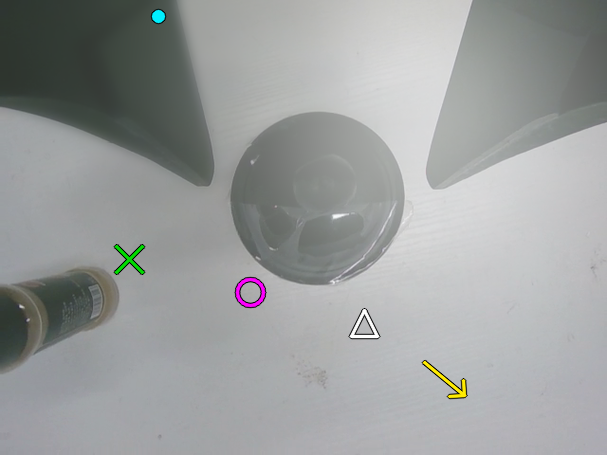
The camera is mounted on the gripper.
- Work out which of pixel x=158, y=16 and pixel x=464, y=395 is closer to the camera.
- pixel x=158, y=16
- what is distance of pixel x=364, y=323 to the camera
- approx. 23.6cm
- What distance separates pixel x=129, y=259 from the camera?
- approx. 23.5cm
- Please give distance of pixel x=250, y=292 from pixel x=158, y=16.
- approx. 17.2cm
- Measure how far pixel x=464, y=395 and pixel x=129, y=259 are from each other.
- approx. 23.2cm
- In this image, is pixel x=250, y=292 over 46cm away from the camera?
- no
